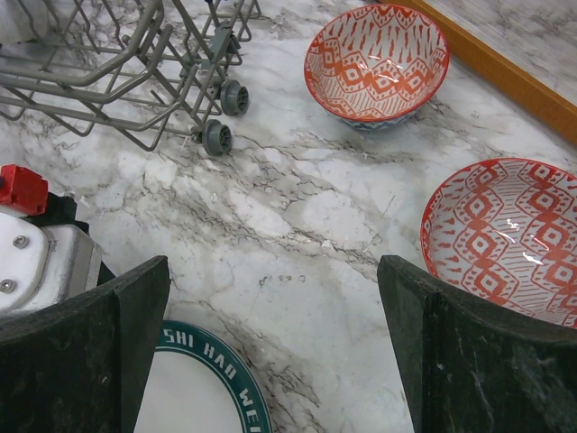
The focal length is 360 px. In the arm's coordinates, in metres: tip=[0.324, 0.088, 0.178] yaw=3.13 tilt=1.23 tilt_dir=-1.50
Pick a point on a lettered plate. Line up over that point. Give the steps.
Lettered plate: at (201, 387)
Going straight down, the gripper lands at: (322, 303)
Error right in the picture ≈ -0.102 m
Error up in the picture ≈ -0.066 m
Picture right, in the arm's axes = (cos(yaw), sin(yaw)) = (cos(3.13), sin(3.13)) = (-1.000, 0.012)
Picture up, in the arm's axes = (-sin(yaw), cos(yaw)) = (-0.012, -1.000)
Move = error right × picture right + error up × picture up = -0.102 × (-1.000, 0.012) + (-0.066) × (-0.012, -1.000) = (0.103, 0.065) m
Target = tip + move = (0.324, 0.088) + (0.103, 0.065) = (0.427, 0.153) m
Distance to move = √(0.103² + 0.065²) = 0.122 m
Lined up to begin with (within 0.02 m)? 0.122 ≥ 0.02, so no
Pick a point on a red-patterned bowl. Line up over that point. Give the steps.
Red-patterned bowl: at (377, 62)
Going straight down, the gripper lands at: (322, 303)
Error right in the picture ≈ 0.064 m
Error up in the picture ≈ 0.223 m
Picture right, in the arm's axes = (cos(yaw), sin(yaw)) = (cos(3.13), sin(3.13)) = (-1.000, 0.012)
Picture up, in the arm's axes = (-sin(yaw), cos(yaw)) = (-0.012, -1.000)
Move = error right × picture right + error up × picture up = 0.064 × (-1.000, 0.012) + 0.223 × (-0.012, -1.000) = (-0.067, -0.222) m
Target = tip + move = (0.324, 0.088) + (-0.067, -0.222) = (0.257, -0.134) m
Distance to move = √((-0.067)² + (-0.222)²) = 0.232 m
Lined up to begin with (within 0.02 m)? 0.232 ≥ 0.02, so no
